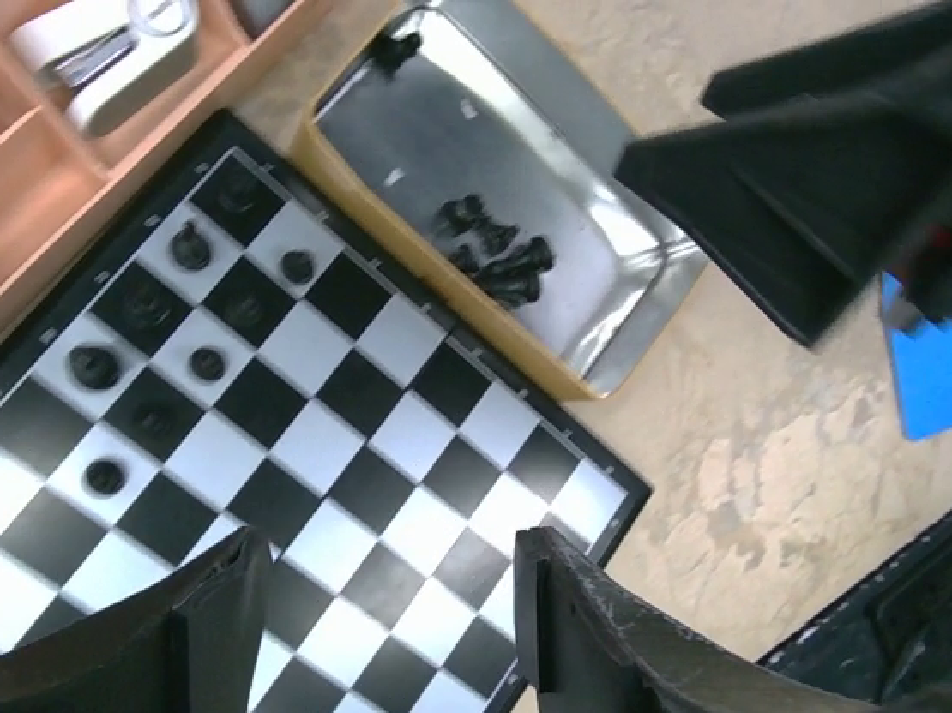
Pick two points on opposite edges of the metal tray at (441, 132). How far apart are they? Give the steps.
Physical size ≈ 18.2 cm
Edges: (403, 63), (675, 310)
Apparent size = sqrt((675 - 403)^2 + (310 - 63)^2) = 367 px
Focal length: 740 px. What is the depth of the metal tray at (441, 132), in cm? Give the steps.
Depth = focal length * physical size / apparent size = 740 * 18.2 / 367 = 36.7 cm
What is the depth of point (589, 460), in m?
0.381
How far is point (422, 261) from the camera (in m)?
0.330
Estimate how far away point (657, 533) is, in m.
0.413
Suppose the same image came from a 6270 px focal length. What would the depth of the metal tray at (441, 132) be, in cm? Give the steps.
Depth = focal length * physical size / apparent size = 6270 * 18.2 / 367 = 310.9 cm
